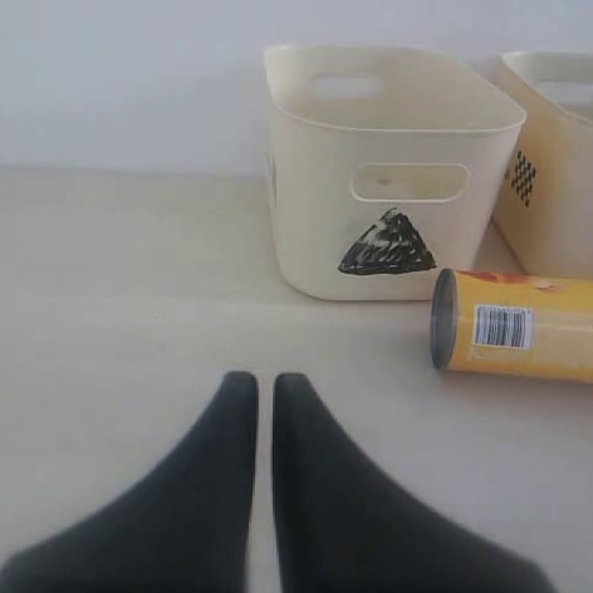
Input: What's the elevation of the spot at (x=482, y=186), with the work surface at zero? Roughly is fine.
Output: 10 centimeters
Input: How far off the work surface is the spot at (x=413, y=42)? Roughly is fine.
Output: 15 centimeters
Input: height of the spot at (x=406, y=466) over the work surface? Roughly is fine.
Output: 0 centimeters
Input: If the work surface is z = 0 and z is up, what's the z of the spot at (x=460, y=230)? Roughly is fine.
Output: 7 centimeters
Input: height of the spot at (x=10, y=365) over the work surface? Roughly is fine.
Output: 0 centimeters
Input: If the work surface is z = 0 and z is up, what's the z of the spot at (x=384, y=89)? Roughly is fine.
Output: 10 centimeters
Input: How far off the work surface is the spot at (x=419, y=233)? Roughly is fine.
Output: 6 centimeters
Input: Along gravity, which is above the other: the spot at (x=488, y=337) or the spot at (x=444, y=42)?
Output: the spot at (x=444, y=42)
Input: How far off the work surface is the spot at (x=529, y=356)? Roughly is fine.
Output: 4 centimeters
